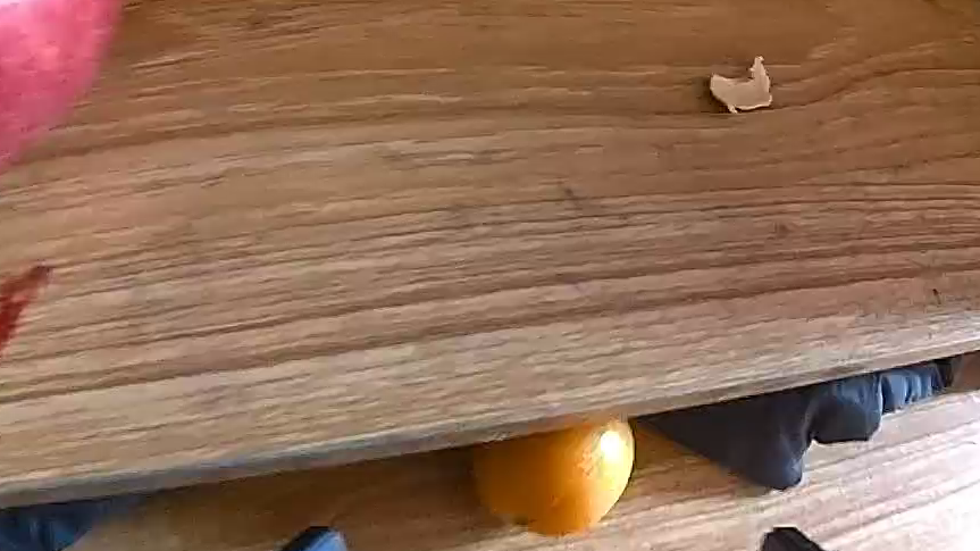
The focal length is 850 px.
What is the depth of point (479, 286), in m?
0.13
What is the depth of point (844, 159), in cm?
16.4
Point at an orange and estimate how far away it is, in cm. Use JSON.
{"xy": [555, 474], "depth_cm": 16.6}
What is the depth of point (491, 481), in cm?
17.4
